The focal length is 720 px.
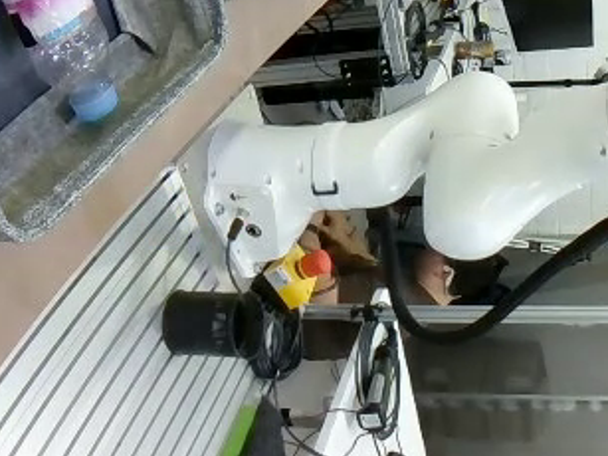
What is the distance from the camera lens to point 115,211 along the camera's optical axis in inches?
21.85

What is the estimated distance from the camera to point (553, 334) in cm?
349.1

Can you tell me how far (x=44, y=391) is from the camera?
2.187 feet

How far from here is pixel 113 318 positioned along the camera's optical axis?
0.781m

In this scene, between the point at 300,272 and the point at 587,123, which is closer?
the point at 587,123

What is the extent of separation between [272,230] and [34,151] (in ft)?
1.735

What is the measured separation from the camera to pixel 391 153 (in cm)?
85.7

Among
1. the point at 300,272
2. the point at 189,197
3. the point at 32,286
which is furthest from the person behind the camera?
the point at 300,272

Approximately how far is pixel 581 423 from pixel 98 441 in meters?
2.803

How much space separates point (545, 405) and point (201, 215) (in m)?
2.712

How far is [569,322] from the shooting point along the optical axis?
3520mm

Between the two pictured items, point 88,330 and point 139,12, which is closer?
point 139,12

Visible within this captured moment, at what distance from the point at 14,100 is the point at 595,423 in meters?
3.122

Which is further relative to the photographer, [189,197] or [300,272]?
[300,272]

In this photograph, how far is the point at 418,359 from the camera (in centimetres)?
362.7

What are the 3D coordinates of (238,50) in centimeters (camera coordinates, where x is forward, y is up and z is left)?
(73.8, 18.4, 7.2)

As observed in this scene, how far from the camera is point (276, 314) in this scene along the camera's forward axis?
1.076 metres

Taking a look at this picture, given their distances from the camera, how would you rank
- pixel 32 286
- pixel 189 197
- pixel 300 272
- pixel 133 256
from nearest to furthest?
pixel 32 286 → pixel 133 256 → pixel 189 197 → pixel 300 272

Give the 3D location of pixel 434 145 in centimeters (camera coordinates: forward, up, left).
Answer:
(83.4, 9.7, -15.3)

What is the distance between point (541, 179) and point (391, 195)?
0.633ft

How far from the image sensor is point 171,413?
0.867 meters

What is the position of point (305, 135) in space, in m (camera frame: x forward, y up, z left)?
(0.913, 0.117, -0.001)

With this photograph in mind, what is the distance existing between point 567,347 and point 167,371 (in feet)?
9.678
